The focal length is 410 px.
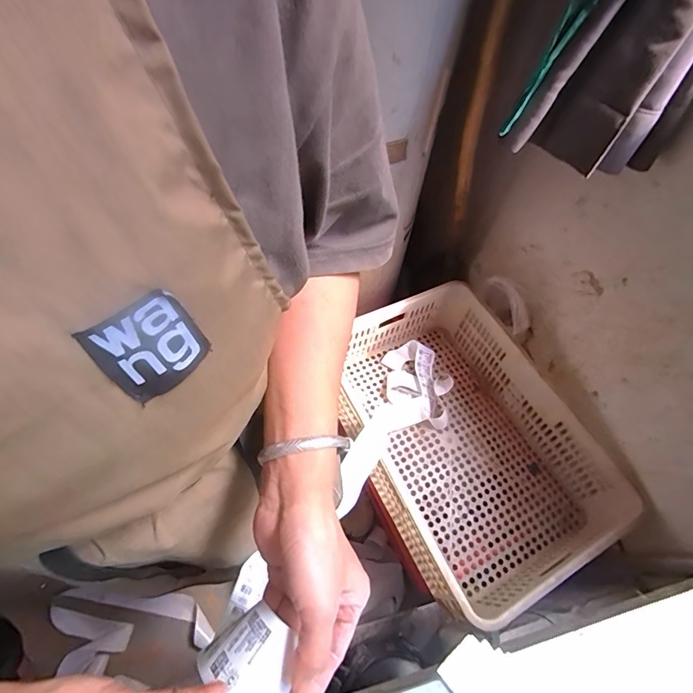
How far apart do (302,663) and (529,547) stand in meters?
0.719

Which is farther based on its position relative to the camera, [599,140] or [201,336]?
[599,140]

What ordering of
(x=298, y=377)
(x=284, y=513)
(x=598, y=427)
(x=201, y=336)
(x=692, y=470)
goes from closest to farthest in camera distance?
1. (x=201, y=336)
2. (x=284, y=513)
3. (x=298, y=377)
4. (x=692, y=470)
5. (x=598, y=427)

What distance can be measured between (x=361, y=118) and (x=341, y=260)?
9.5cm

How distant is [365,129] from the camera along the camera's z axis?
22.0 cm

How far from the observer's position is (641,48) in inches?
17.79

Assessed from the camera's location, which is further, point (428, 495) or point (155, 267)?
point (428, 495)

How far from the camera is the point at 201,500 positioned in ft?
1.037

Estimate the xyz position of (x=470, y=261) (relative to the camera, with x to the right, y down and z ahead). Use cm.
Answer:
(32.9, -22.5, 109.8)

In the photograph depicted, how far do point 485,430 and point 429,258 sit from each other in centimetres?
53.0

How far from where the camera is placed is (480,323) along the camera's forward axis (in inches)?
37.03

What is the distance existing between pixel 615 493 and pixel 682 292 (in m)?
0.384

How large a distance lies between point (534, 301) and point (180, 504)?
2.756ft

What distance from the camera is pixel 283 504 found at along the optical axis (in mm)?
259

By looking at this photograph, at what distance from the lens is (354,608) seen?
26.6 centimetres

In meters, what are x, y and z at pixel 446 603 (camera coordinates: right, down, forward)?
(0.174, 0.447, 0.722)

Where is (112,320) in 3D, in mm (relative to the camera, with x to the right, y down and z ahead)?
(-84, -9, 148)

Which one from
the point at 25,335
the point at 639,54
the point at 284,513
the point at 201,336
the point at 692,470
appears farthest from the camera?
the point at 692,470

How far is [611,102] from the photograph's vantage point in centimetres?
50.6

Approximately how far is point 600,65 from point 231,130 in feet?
1.878

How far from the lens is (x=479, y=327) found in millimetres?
956

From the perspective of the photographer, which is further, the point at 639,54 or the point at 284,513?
the point at 639,54

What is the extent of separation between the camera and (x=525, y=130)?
56.4 centimetres
